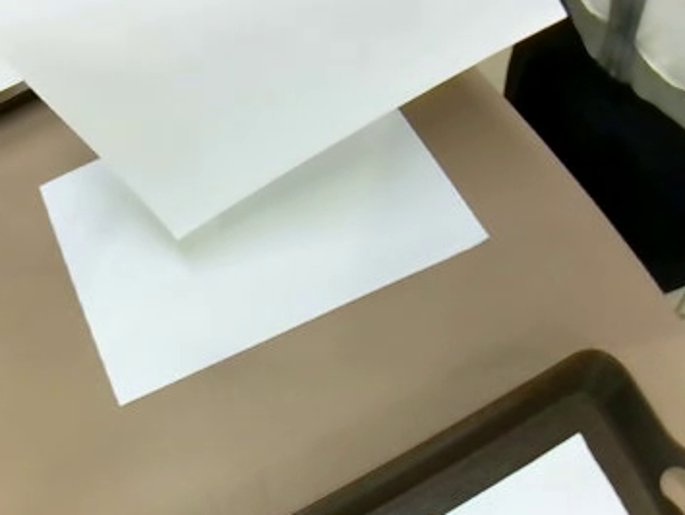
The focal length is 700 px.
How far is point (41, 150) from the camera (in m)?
0.56
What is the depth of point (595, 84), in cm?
60.1
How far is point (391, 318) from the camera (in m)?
0.48
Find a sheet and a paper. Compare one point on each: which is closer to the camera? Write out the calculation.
Sheet: at (215, 35), depth ≈ 35.3 cm
Paper: at (370, 212), depth ≈ 51.5 cm
Compare the depths: 35.3 < 51.5
Closer: sheet
